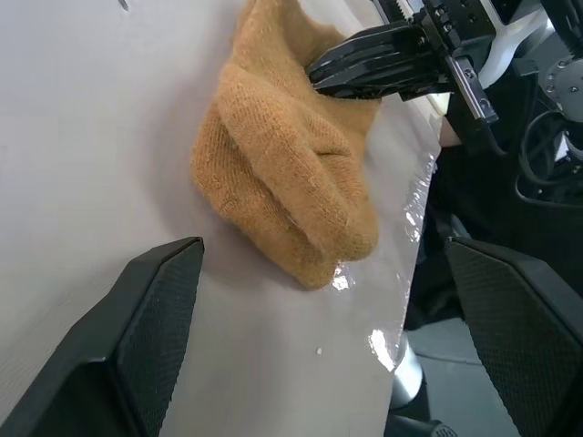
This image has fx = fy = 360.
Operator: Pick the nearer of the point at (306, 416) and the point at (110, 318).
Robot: the point at (110, 318)
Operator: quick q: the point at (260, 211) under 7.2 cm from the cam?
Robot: no
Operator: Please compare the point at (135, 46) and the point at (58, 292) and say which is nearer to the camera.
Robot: the point at (58, 292)
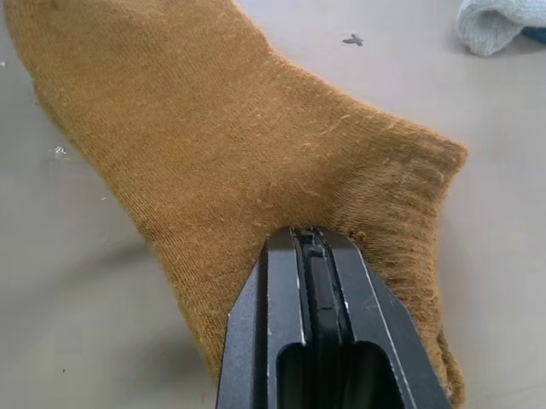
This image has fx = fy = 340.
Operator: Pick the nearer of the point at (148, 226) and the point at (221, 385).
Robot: the point at (221, 385)
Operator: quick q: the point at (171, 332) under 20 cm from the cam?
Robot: yes
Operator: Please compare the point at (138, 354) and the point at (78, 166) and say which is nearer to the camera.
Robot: the point at (138, 354)
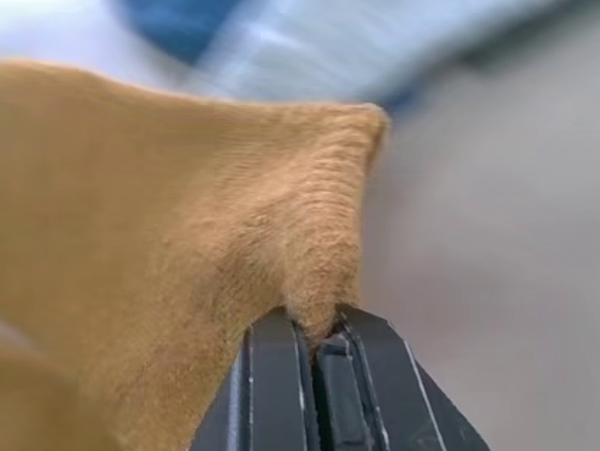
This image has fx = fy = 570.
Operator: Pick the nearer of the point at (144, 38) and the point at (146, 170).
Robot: the point at (146, 170)
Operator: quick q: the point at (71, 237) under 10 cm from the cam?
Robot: no
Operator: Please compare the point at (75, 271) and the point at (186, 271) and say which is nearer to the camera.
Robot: the point at (186, 271)
